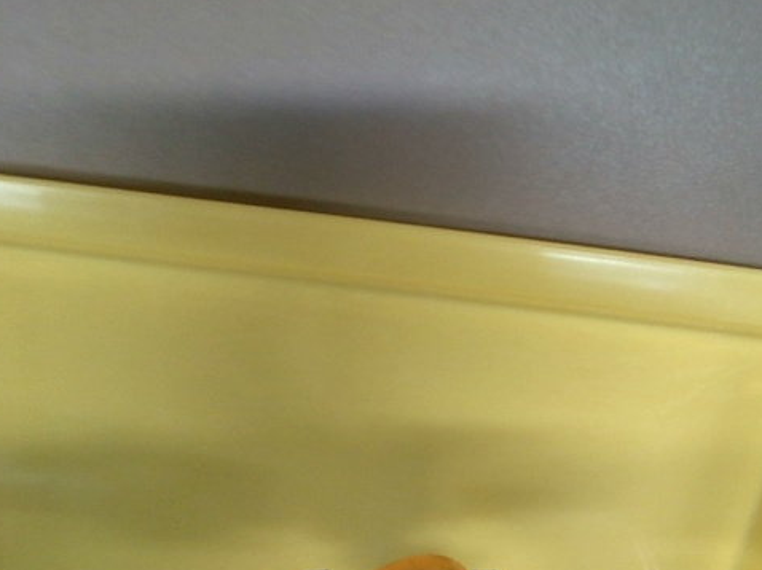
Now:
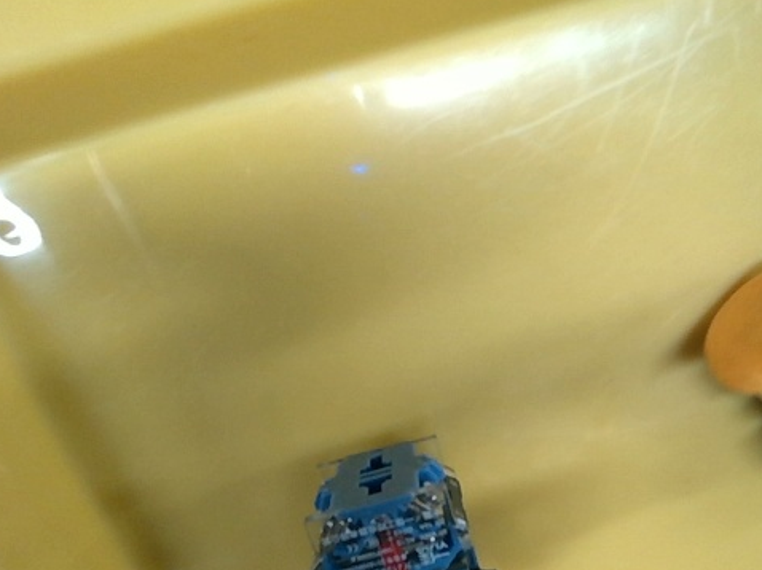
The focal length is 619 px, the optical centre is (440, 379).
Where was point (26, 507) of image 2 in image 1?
out of view
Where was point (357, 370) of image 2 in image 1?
[162, 468]
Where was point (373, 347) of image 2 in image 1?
[178, 457]
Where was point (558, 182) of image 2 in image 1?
[347, 400]
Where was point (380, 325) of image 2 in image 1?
[188, 444]
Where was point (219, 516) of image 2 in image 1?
[22, 529]
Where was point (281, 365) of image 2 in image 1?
[105, 443]
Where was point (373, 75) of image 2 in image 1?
[233, 283]
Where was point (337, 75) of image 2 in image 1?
[206, 273]
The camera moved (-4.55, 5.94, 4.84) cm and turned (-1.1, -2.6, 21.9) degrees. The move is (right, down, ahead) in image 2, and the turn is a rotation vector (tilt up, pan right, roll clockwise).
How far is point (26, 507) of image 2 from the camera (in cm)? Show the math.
Same point in image 1: out of view, so can't triangulate
Depth ≈ 15.5 cm
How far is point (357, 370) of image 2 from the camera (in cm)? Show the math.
Same point in image 1: (162, 468)
Lens distortion: small
Without the rotation = (162, 468) rotated by (1.1, 2.6, -21.9) degrees = (245, 545)
Shift in y = 545 − 370 = 175 px
Pixels from centre = 545 − 379 = 166 px
Depth = (focal length × move down − pixels from centre × move ahead) ÷ shift = (619 × 5.94 − 166 × 4.84) ÷ 175 = (3676.86 − 803.44) ÷ 175 = 2873.42 ÷ 175 = 16.4 cm
